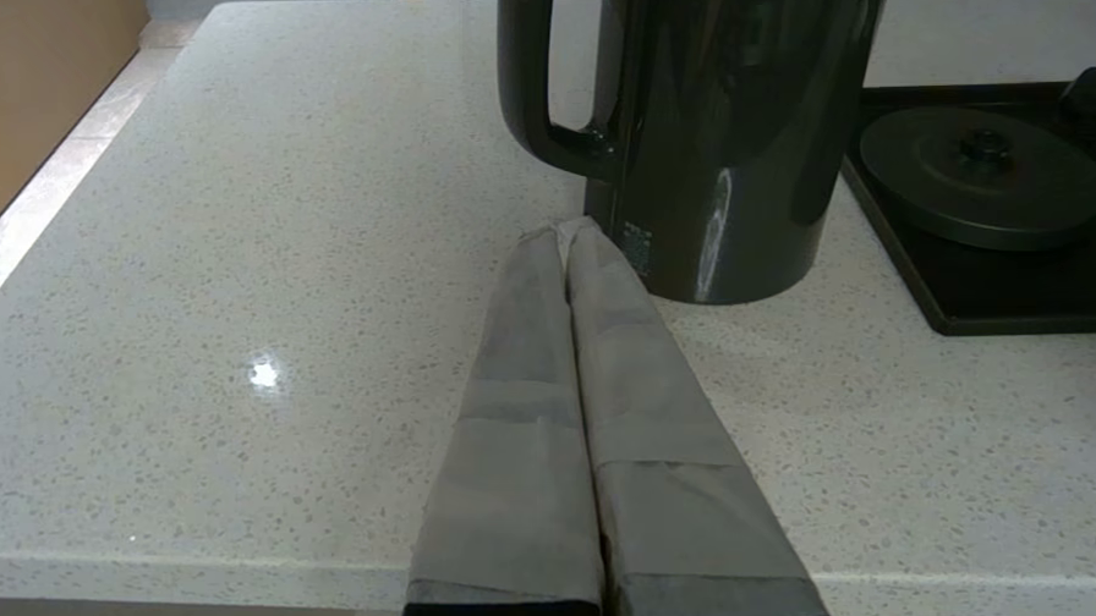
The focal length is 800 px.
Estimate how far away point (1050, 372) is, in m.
0.407
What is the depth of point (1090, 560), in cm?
32.8
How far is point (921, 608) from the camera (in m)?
0.328
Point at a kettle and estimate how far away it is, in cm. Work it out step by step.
Pixel: (744, 70)
Opposite edges: (496, 69), (863, 78)
Size in pixels = √((863 − 496)² + (78 − 69)²) = 367 px
True size ≈ 17.3 cm
Depth = focal length × true size / size in pixels = 800 × 17.3 / 367 = 37.7 cm
